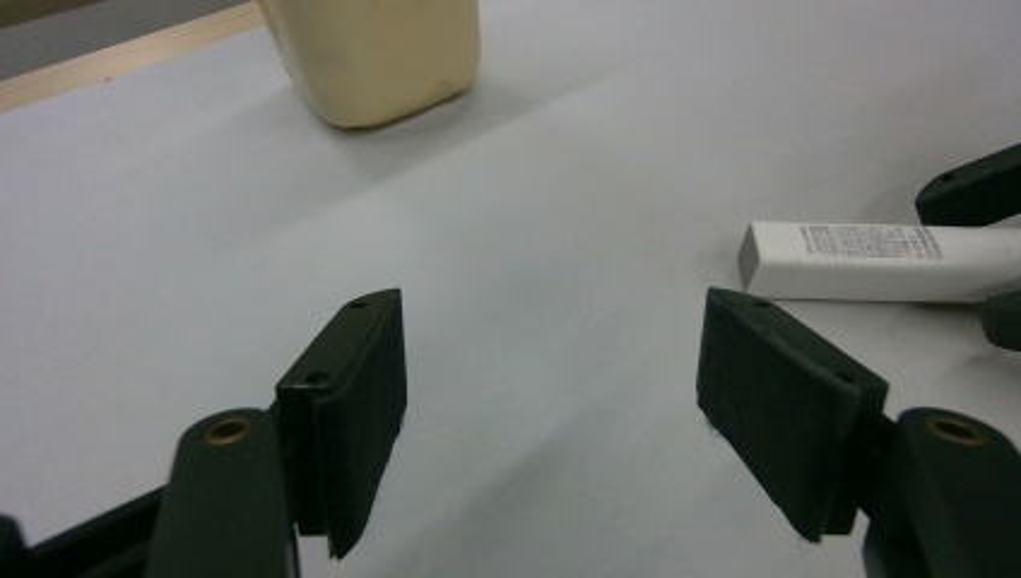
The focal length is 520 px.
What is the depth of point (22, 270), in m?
0.200
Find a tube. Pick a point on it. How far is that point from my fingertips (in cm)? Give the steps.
Where the fingertips would meet: pixel (554, 324), depth ≈ 11.4 cm
Tube: pixel (880, 258), depth ≈ 16.0 cm
Ahead = object depth − fingertip depth = 16.0 − 11.4 = 4.6 cm
Right of the fingertips ≈ 10.4 cm
Down from the fingertips ≈ -1.7 cm
Straight-line distance = √(ahead² + right² + down²) = √(4.6² + 10.4² + (-1.7)²) = 11.5 cm
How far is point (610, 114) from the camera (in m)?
0.254
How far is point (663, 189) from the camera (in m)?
0.218
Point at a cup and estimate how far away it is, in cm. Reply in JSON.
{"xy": [372, 56], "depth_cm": 21.5}
